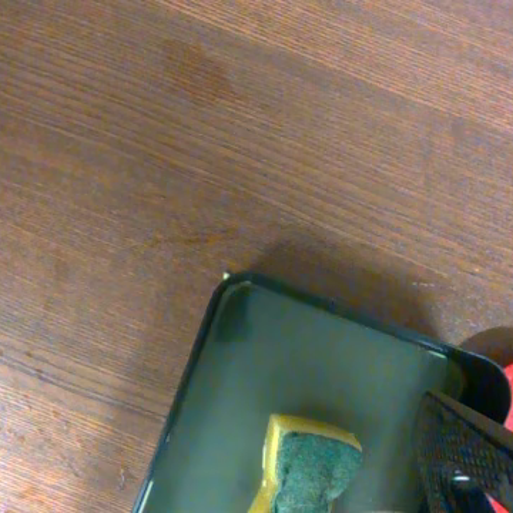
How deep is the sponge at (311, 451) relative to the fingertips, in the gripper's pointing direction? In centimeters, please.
13.0

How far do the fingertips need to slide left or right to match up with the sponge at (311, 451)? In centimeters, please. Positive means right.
7.4

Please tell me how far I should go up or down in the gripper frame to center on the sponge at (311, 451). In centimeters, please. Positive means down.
15.7

